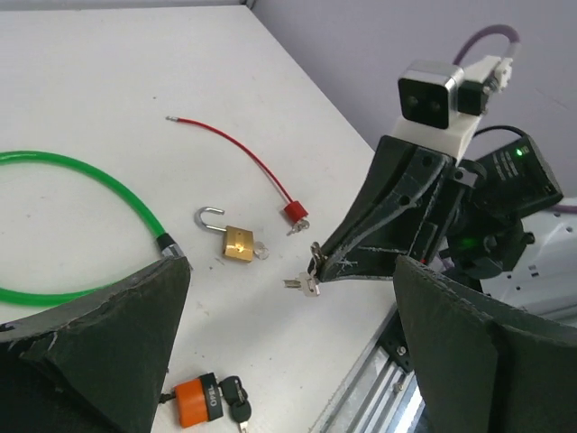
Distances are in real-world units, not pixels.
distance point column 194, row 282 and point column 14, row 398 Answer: 39.0 cm
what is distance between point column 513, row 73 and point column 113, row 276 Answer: 71.3 cm
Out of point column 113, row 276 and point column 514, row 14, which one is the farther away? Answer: point column 514, row 14
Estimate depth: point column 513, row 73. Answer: 61.9 cm
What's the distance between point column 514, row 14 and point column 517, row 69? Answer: 8.8 cm
